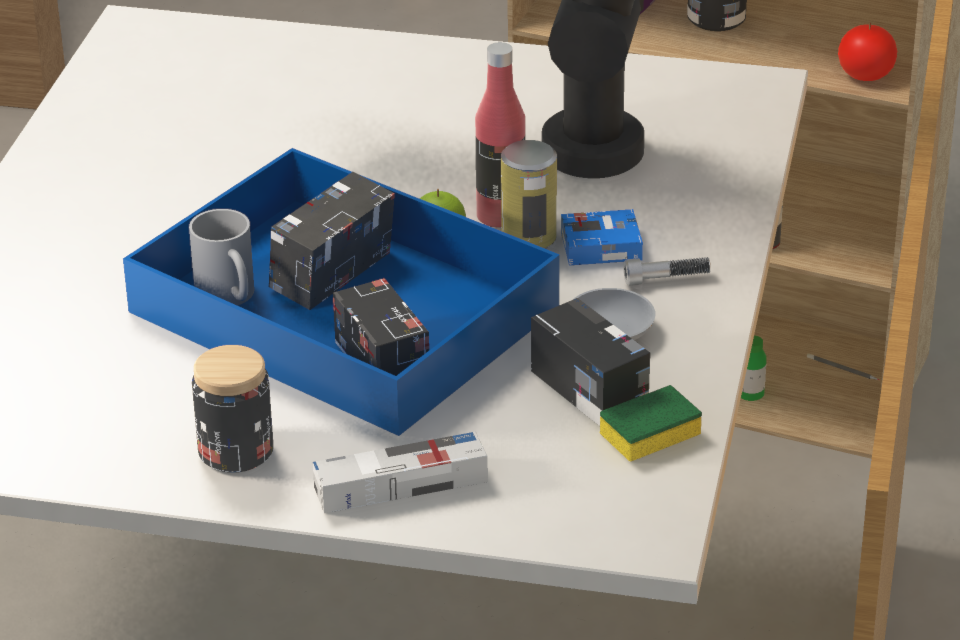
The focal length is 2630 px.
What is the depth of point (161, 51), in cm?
355.4
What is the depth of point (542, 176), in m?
3.08
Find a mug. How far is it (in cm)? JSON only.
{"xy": [222, 255], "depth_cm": 300.8}
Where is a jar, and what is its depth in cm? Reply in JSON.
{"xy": [232, 408], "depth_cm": 274.6}
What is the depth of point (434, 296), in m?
3.06
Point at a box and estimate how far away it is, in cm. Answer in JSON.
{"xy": [378, 327], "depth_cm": 289.3}
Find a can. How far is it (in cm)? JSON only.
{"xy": [529, 192], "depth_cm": 308.9}
